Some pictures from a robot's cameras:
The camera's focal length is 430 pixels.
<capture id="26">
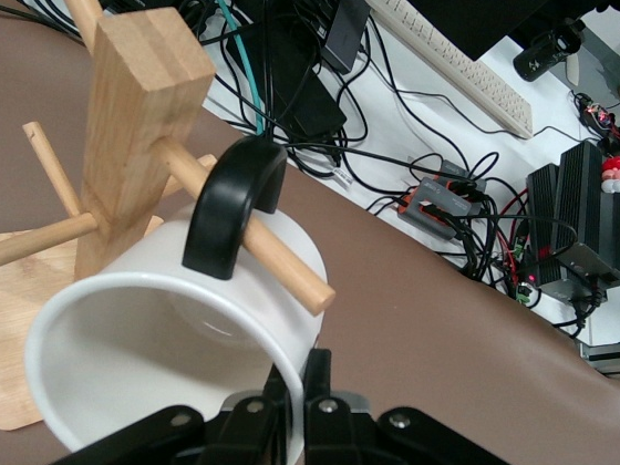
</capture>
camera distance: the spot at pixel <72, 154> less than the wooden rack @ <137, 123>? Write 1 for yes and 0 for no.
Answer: 0
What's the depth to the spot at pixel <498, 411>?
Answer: About 0.574 m
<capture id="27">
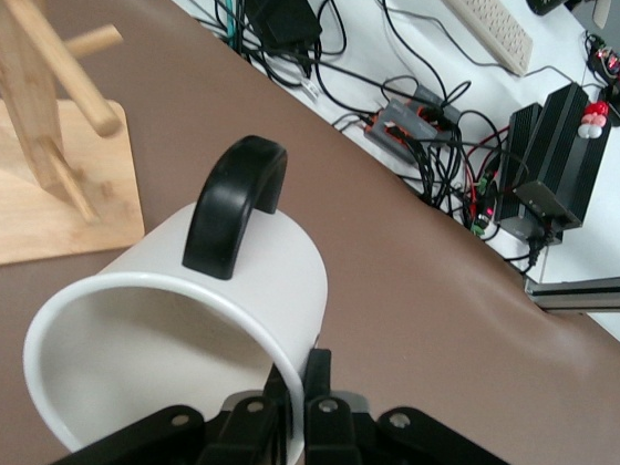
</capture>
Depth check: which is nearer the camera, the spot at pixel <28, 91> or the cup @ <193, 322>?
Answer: The cup @ <193, 322>
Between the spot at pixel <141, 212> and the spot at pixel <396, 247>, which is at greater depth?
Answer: The spot at pixel <396, 247>
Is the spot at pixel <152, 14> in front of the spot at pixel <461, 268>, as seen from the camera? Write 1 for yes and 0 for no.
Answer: 1
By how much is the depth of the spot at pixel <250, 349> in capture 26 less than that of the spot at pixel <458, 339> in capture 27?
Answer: 0.443 m
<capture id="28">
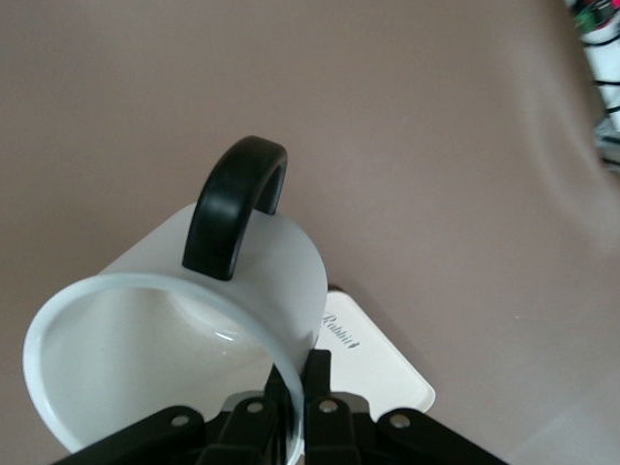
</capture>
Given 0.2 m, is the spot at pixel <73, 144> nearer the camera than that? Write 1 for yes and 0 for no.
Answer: 0
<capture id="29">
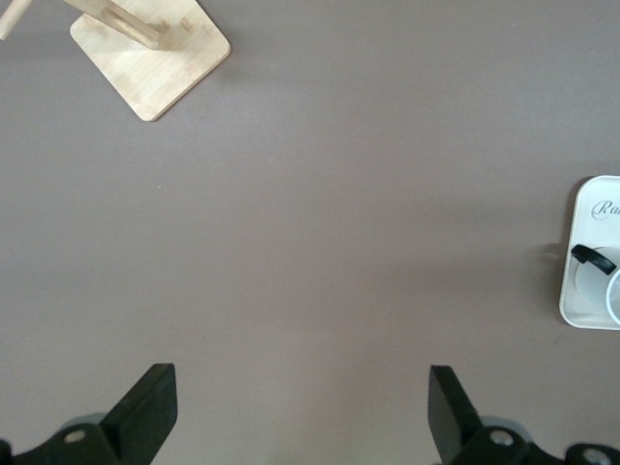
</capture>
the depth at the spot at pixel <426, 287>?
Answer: About 0.623 m
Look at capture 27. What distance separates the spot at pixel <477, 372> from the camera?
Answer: About 0.660 m
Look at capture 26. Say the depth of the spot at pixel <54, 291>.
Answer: About 0.386 m
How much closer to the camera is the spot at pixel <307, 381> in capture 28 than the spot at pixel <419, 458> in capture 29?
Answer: 0.536 m
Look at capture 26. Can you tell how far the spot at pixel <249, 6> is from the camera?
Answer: About 0.616 m
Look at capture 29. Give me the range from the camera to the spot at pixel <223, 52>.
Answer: About 0.579 m
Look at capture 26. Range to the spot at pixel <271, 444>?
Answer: About 0.115 m
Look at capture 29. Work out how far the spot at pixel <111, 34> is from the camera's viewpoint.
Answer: About 0.585 m
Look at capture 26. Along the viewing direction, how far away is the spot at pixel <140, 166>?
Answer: About 0.154 m
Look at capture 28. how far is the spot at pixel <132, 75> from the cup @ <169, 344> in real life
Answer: About 0.330 m
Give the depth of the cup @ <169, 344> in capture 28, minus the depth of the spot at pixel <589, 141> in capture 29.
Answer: -0.371 m
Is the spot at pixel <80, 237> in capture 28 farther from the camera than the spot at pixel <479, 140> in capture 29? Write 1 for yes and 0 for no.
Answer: 0
